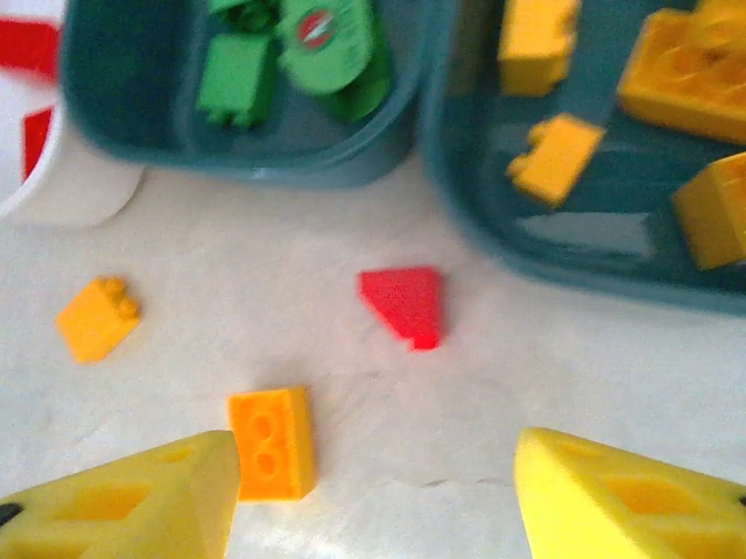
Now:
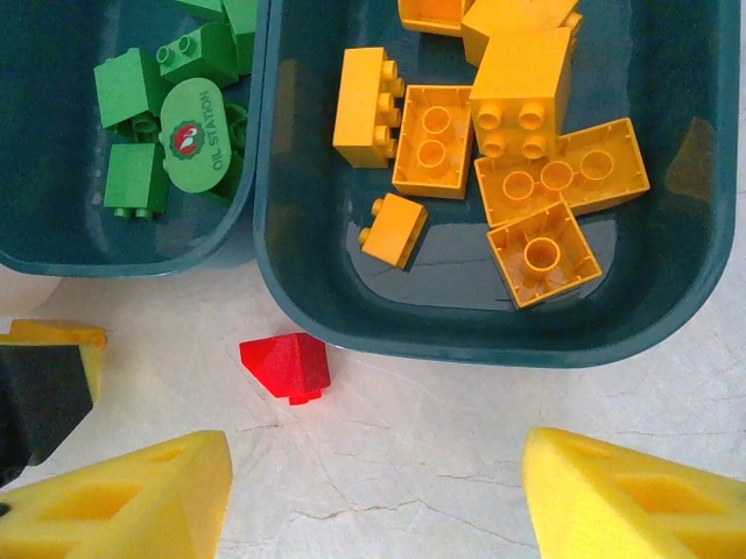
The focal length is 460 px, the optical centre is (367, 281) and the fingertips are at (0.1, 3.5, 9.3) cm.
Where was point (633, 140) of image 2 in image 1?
out of view
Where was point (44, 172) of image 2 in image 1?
[137, 58]
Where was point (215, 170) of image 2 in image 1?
[347, 68]
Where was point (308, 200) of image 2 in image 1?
[457, 118]
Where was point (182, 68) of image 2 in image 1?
out of view
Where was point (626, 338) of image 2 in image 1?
out of view
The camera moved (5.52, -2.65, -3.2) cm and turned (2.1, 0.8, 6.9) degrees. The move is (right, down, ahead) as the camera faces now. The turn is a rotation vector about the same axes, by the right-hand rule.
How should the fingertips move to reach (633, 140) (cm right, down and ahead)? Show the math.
Same point in image 1: out of view, so can't triangulate
Depth ≈ 18.3 cm
Right of the camera = (x − centre x) × depth / focal length = (633 − 367) × 18.3 / 460 = 10.6 cm
Down from the camera = (y − centre y) × depth / focal length = (140 − 281) × 18.3 / 460 = -5.6 cm
From the fingertips = (right, down, depth) − fingertips = (10.6, -5.6, 18.3) − (0.1, 3.5, 9.3) = (10.5, -9.1, 9.0) cm
Between the fingers? no
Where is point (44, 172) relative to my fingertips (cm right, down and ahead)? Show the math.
Same point in image 1: (137, 58)
Lens distortion: small
Without the rotation = (137, 58) rotated by (-2.1, -0.8, -6.9) degrees = (109, 106)
Disparity in y = 106 − 172 = -66 px
Pixels from centre = 106 − 281 = -175 px
Depth = (focal length × move down − pixels from centre × move ahead) / disparity = (460 × (-2.65) − (-175) × (-3.2)) / (-66) = (-1219 − 560) / (-66) = -1779 / (-66) = 27.0 cm
Right of the camera ≈ -19.2 cm
Down from the camera ≈ -6.4 cm
From the fingertips = (right, down, depth) − fingertips = (-19.2, -6.4, 27.0) − (0.1, 3.5, 9.3) = (-19.3, -9.9, 17.7) cm
Between the fingers? no
